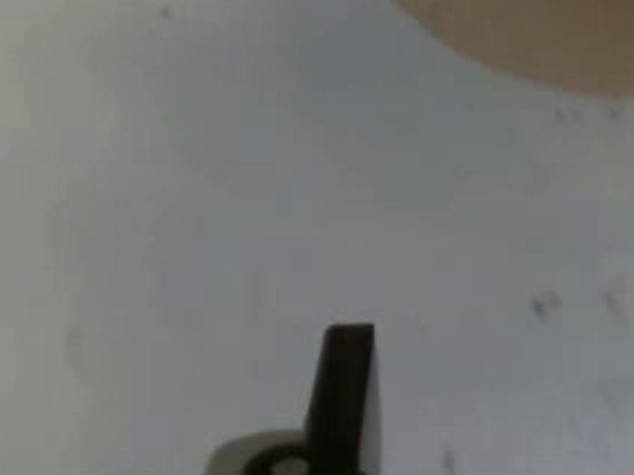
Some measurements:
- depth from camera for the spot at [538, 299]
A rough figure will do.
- The estimated depth of the spot at [538, 299] from the camera is 12 inches.
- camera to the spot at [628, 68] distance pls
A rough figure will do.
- In camera coordinates, the spot at [628, 68] has a depth of 13 inches.
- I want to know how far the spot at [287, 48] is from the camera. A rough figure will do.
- The camera sees the spot at [287, 48] at a depth of 14 inches.
